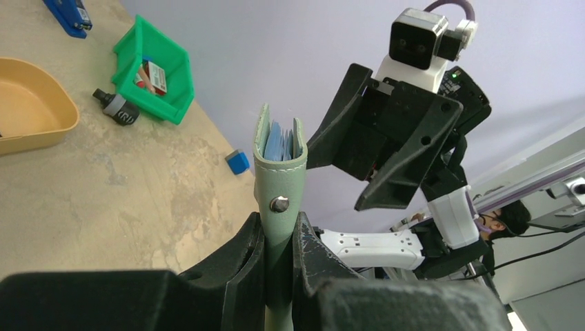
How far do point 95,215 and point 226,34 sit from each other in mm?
500

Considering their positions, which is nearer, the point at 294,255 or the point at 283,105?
the point at 294,255

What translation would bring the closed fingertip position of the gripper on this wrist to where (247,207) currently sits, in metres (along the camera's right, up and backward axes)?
(-0.106, -0.064, -0.533)

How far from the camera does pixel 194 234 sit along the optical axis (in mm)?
502

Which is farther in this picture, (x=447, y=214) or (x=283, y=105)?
(x=283, y=105)

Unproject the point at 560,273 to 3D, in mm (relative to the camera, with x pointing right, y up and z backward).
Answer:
(2414, -962, -2687)

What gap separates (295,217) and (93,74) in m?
0.54

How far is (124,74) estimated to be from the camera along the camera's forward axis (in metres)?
0.49

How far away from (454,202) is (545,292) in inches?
132.32

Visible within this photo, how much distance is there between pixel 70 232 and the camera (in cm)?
33.8

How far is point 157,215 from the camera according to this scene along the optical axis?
45.6 cm

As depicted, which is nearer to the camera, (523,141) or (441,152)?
(441,152)

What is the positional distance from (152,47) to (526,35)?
81.4 centimetres

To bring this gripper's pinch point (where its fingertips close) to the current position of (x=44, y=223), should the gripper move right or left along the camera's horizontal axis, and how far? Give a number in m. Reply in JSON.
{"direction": "left", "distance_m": 0.269}

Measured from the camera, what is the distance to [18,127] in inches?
13.54

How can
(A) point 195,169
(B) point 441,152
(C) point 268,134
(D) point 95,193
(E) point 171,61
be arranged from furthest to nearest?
1. (E) point 171,61
2. (A) point 195,169
3. (D) point 95,193
4. (B) point 441,152
5. (C) point 268,134

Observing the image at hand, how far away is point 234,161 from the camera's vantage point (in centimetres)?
70.2

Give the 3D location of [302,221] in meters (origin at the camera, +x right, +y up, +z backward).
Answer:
(0.002, -0.022, -0.123)

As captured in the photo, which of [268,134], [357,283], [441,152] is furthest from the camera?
[441,152]

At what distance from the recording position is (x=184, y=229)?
48.7cm

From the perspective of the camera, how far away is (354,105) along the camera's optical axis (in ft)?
0.90

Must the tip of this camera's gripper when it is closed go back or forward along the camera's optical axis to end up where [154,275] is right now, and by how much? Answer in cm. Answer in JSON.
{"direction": "back", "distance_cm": 11.6}

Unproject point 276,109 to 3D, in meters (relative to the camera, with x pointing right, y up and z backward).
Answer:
(-0.051, 0.145, -0.739)

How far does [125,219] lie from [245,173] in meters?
0.37

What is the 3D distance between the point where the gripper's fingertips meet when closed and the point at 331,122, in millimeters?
134

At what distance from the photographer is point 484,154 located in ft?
2.58

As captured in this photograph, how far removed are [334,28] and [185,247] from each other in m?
0.54
